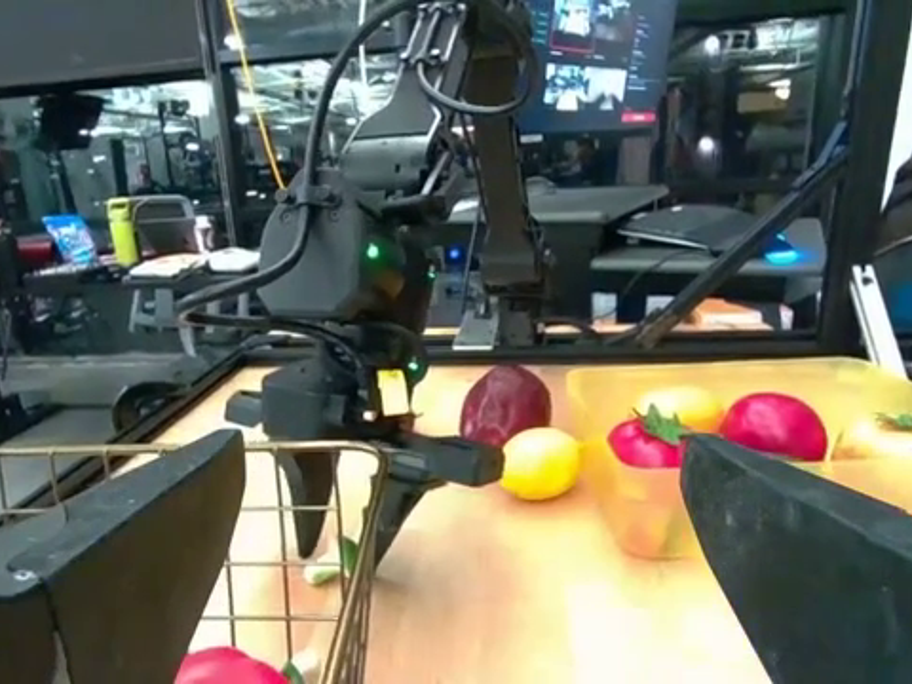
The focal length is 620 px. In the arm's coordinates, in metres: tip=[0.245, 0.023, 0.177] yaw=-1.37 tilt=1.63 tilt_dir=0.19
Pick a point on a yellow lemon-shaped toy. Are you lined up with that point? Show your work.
Yellow lemon-shaped toy: pixel (542, 449)
Where the gripper would land if lowered vertically: below the image
Error right in the image ≈ 0.076 m
Error up in the image ≈ 0.312 m
Image right, in the arm's axes = (cos(yaw), sin(yaw)) = (cos(-1.37), sin(-1.37)) = (0.199, -0.980)
Image up, in the arm's axes = (-sin(yaw), cos(yaw)) = (0.980, 0.199)
Move = error right * image right + error up * image up = 0.076 * (0.199, -0.980) + 0.312 * (0.980, 0.199) = (0.321, -0.012) m
Goal = tip + move = (0.245, 0.023) + (0.321, -0.012) = (0.566, 0.011) m
Distance to move = sqrt(0.321^2 + (-0.012)^2) = 0.321 m
Lined up (within 0.02 m)? 0.321 >= 0.02, so no
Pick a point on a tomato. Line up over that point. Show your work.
Tomato: pixel (774, 424)
Where the gripper would land if lowered vertically: below the image
Error right in the image ≈ 0.227 m
Error up in the image ≈ 0.283 m
Image right, in the arm's axes = (cos(yaw), sin(yaw)) = (cos(-1.37), sin(-1.37)) = (0.199, -0.980)
Image up, in the arm's axes = (-sin(yaw), cos(yaw)) = (0.980, 0.199)
Move = error right * image right + error up * image up = 0.227 * (0.199, -0.980) + 0.283 * (0.980, 0.199) = (0.323, -0.166) m
Goal = tip + move = (0.245, 0.023) + (0.323, -0.166) = (0.568, -0.143) m
Distance to move = sqrt(0.323^2 + (-0.166)^2) = 0.363 m
Already lined up (within 0.02 m)? 0.363 >= 0.02, so no
